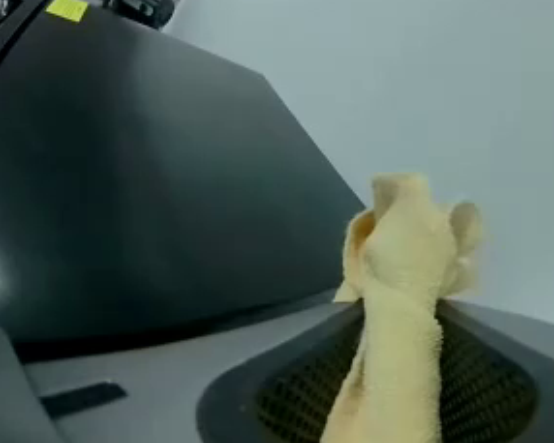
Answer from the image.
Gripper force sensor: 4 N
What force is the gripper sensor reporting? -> The gripper force sensor reads 4 N.
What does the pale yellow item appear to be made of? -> Soft, fuzzy fabric
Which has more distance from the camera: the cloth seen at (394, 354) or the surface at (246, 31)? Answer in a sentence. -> The surface at (246, 31) sits farther back.
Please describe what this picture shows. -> A bunched-up, cream-coloured cloth stands up in front of a plain pale wall, with a large dark panel to its left and a dark mesh-patterned part behind its lower end.
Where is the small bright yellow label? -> On the large dark panel
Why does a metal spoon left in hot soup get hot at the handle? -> Metal conducts heat well, so heat travels from the soup along the spoon to the handle.
